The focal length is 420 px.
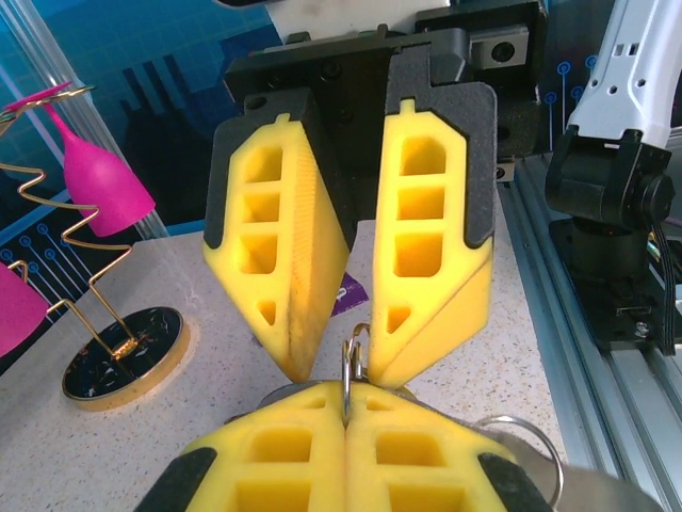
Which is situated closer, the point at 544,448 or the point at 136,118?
the point at 544,448

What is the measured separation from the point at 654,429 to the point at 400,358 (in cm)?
30.7

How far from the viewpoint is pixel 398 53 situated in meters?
0.110

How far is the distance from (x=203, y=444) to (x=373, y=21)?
129 millimetres

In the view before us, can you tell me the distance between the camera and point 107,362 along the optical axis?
0.502 metres

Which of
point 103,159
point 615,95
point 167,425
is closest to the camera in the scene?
point 615,95

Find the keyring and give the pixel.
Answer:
[348, 368]

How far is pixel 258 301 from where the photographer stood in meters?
0.099

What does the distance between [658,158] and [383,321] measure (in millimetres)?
348

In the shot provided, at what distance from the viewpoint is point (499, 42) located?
11.3 cm

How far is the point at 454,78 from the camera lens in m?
0.100

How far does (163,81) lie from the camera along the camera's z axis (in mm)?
712

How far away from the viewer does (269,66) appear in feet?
0.391

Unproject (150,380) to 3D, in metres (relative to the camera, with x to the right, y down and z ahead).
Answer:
(-0.217, 0.142, 0.470)

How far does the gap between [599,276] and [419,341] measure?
1.256ft

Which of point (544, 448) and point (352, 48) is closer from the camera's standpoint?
point (352, 48)

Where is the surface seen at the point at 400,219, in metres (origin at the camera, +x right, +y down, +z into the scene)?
(0.014, -0.009, 0.099)

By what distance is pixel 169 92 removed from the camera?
0.721m
